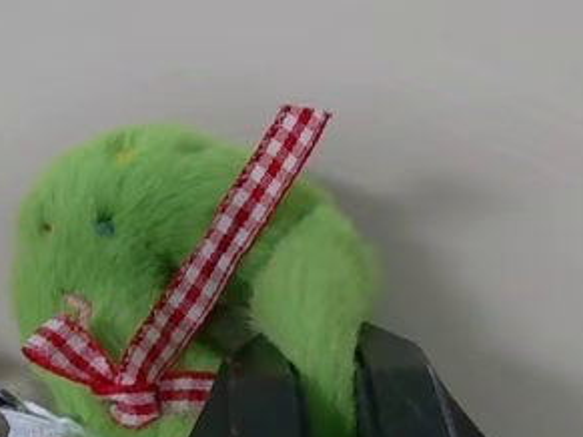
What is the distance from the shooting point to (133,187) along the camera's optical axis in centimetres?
9.9

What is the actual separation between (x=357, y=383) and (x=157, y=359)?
26mm

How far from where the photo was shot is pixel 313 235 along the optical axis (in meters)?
0.094

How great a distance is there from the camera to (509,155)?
0.122 m

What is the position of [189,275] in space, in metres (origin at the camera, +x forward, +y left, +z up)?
(0.092, 0.012, -0.007)

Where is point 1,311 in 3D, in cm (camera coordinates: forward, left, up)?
(12.0, 4.5, -1.5)

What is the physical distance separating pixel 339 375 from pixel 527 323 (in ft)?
0.136

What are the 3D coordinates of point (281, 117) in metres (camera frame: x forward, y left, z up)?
(0.097, 0.001, 0.012)

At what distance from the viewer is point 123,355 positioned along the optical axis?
3.68 inches

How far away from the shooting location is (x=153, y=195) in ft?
0.324

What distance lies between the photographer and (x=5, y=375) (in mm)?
116

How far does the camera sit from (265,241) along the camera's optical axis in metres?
0.093

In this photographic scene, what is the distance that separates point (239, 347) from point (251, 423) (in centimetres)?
1.8

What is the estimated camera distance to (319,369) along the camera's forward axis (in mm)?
81

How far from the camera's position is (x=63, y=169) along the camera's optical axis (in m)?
0.105

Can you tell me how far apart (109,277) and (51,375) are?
0.56 inches
